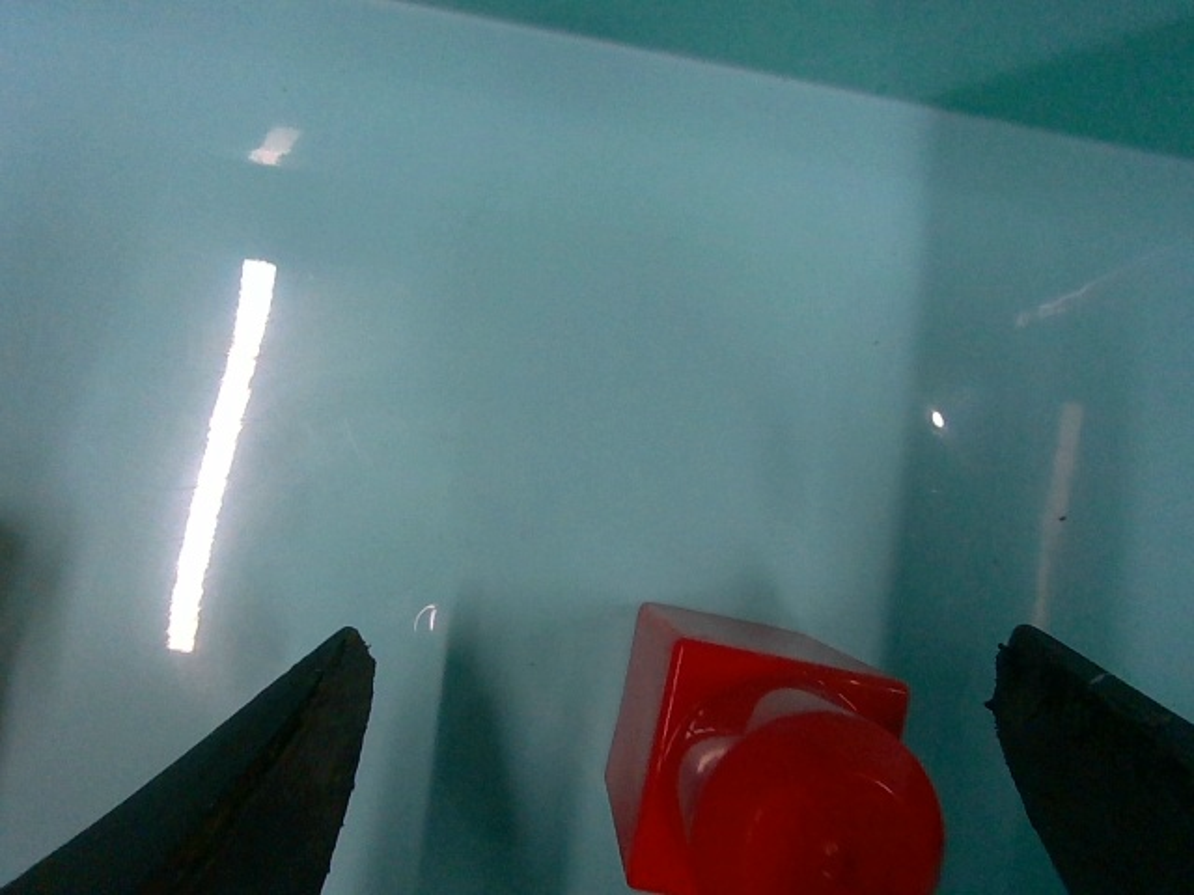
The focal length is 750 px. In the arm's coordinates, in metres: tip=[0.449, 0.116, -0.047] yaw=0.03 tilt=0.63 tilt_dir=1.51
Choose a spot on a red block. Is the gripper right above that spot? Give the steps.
Red block: pixel (775, 785)
Going straight down, the gripper lands at: (672, 636)
Offset right in the image ≈ 0.006 m
Offset up in the image ≈ -0.010 m
Image right, in the arm's axes = (cos(yaw), sin(yaw)) = (cos(0.03), sin(0.03)) = (1.000, 0.030)
Image up, in the arm's axes = (-sin(yaw), cos(yaw)) = (-0.030, 1.000)
Move = offset right × image right + offset up × image up = 0.006 × (1.000, 0.030) + (-0.010) × (-0.030, 1.000) = (0.006, -0.010) m
New position = tip + move = (0.449, 0.116) + (0.006, -0.010) = (0.455, 0.106) m
Distance to move = √(0.006² + (-0.010)²) = 0.012 m
Lined up (within 0.02 m)? 0.012 < 0.02, so yes
